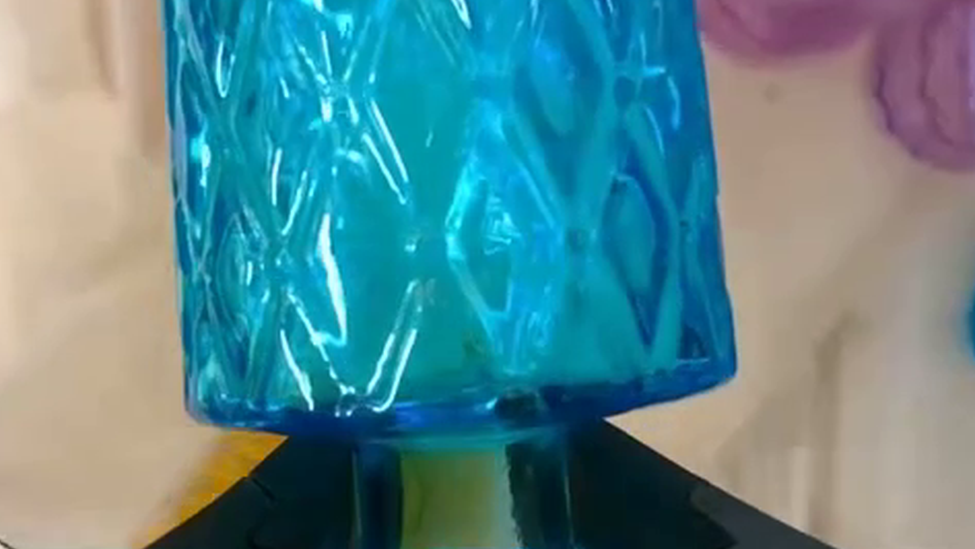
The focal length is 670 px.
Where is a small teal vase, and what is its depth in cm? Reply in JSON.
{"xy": [448, 234], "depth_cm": 6.8}
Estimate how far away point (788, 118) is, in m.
0.209
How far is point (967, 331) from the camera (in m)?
0.277
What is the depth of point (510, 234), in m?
0.068
